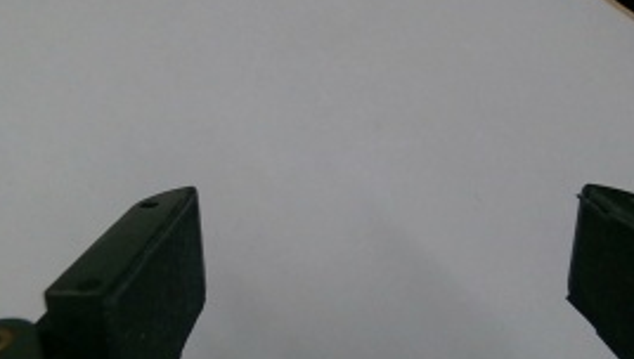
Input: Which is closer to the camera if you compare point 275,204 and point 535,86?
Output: That's point 275,204.
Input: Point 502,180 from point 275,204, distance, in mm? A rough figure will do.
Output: That's roughly 106 millimeters.
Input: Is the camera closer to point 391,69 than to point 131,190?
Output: No
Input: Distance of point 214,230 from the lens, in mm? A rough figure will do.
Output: 180 millimeters or so.
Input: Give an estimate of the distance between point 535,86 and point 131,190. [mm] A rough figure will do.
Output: That's roughly 217 millimeters.
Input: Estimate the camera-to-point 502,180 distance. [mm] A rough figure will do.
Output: 228 millimeters or so.
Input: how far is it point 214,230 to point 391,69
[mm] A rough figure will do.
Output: Best guess: 128 millimeters.
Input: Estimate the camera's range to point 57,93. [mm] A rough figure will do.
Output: I'd say 201 millimeters.
